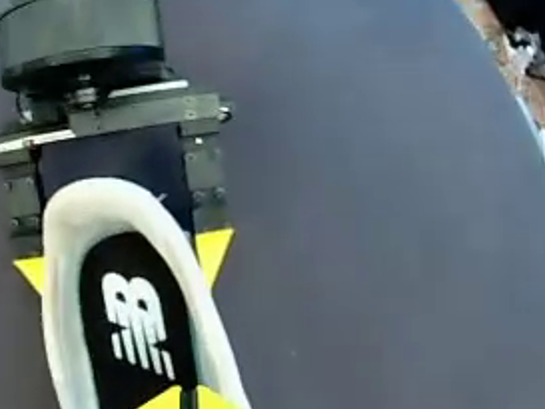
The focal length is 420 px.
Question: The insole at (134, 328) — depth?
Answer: 205 mm or so.

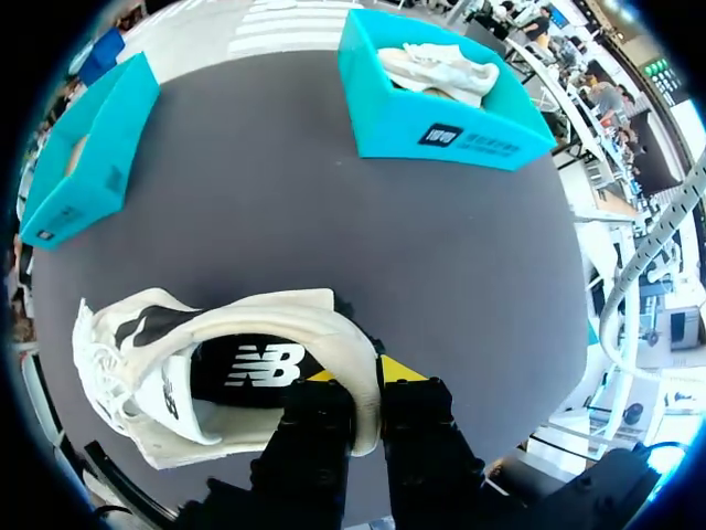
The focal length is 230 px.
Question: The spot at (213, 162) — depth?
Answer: 258 mm or so.

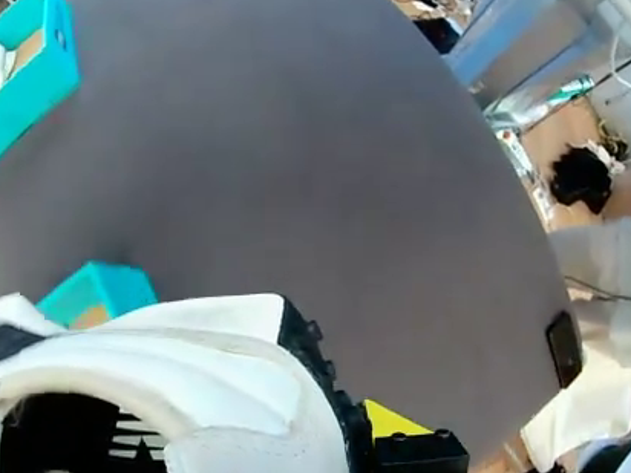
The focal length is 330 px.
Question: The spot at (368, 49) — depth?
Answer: 528 mm or so.

